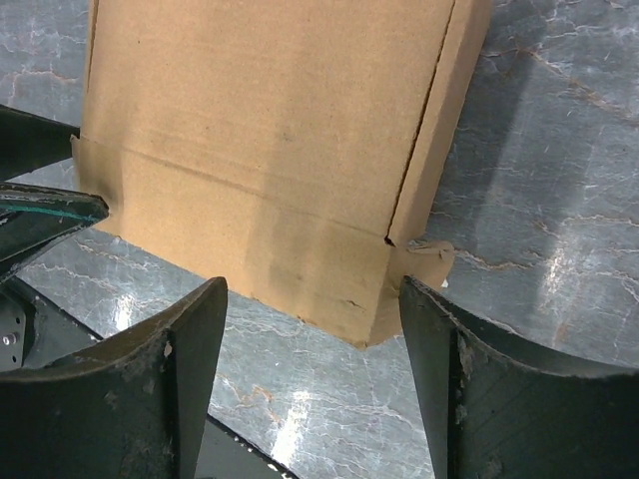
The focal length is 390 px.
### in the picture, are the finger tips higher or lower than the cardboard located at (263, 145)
lower

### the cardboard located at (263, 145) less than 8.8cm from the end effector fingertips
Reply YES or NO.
YES

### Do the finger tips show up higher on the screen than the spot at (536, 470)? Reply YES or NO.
YES

